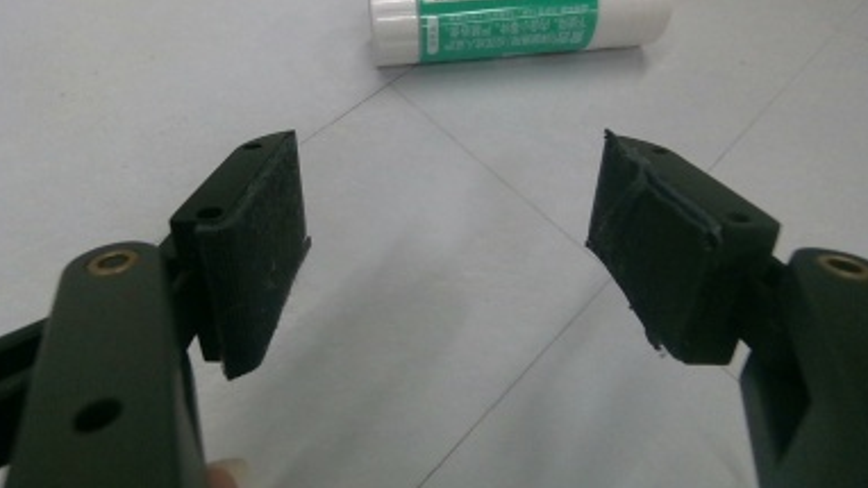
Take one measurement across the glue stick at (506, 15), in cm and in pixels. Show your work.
Real span ≈ 9.6 cm
Edges: (371, 26), (672, 2)
Apparent span = sqrt((672 - 371)^2 + (26 - 2)^2) = 302 px
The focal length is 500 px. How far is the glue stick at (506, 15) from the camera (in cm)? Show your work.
Depth = focal length * real span / apparent span = 500 * 9.6 / 302 = 15.9 cm
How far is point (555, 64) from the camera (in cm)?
17.0
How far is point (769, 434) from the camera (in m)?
0.061
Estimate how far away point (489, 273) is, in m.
0.134
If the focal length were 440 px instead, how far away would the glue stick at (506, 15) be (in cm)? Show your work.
Depth = focal length * real span / apparent span = 440 * 9.6 / 302 = 14.0 cm
